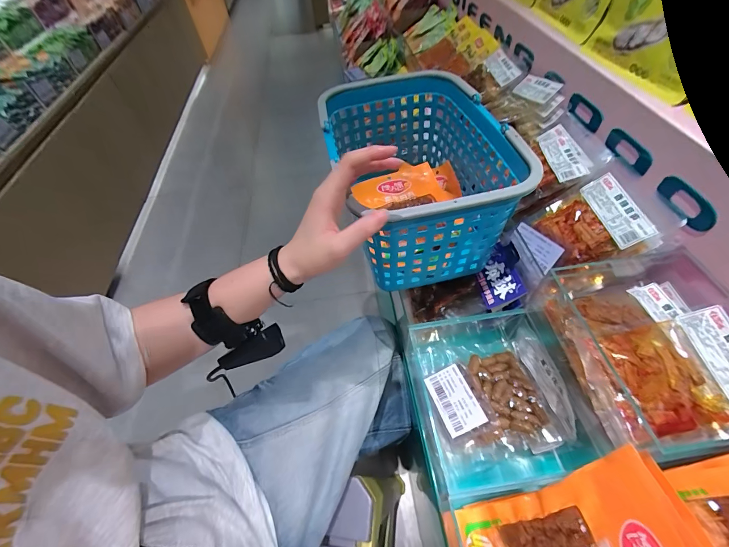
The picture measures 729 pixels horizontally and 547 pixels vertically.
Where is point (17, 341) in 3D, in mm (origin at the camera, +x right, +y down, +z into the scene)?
(-230, 45, 217)

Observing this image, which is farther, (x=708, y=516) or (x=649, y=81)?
(x=649, y=81)

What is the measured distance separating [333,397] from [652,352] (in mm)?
401

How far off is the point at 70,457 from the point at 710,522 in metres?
0.526

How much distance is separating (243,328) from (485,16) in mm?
984

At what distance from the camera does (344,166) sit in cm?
27.3

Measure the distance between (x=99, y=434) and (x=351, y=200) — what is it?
292 mm

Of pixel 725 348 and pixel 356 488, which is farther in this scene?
pixel 356 488

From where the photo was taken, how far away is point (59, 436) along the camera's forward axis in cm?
19.4

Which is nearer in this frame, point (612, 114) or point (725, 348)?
point (725, 348)

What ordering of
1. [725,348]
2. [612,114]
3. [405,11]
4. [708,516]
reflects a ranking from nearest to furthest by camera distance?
[708,516], [725,348], [612,114], [405,11]

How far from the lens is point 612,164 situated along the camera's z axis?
1.577 feet

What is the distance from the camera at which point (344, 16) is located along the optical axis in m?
1.540

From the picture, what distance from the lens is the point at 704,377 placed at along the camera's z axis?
363 mm

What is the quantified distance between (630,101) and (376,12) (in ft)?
3.784

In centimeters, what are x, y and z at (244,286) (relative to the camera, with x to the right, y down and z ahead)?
(-11.5, 1.3, 31.4)

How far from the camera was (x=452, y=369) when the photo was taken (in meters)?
0.479

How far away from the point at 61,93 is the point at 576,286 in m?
1.782

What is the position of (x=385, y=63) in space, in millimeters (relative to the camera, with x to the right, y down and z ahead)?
(68, -669, 1040)

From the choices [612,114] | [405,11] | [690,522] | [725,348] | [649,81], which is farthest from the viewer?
[405,11]

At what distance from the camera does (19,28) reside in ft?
4.226

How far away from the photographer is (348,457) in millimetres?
467

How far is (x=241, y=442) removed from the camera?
416 mm
